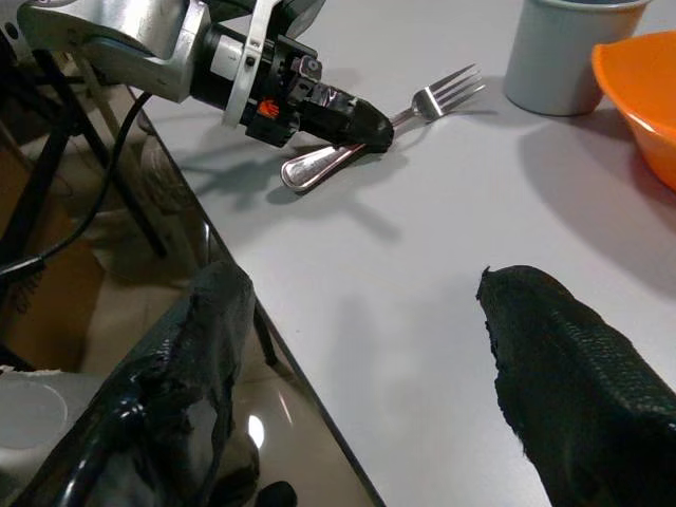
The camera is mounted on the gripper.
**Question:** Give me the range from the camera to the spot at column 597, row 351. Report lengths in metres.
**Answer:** 0.063m.

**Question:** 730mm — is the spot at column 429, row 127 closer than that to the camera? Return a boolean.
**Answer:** true

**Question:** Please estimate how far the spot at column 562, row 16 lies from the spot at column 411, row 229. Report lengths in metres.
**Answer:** I get 0.178m.

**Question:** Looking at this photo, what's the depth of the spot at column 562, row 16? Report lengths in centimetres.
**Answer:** It's about 28.6cm away.

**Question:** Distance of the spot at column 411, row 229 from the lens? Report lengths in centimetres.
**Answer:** 26.3cm, roughly.

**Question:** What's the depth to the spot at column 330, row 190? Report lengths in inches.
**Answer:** That's 11.5in.

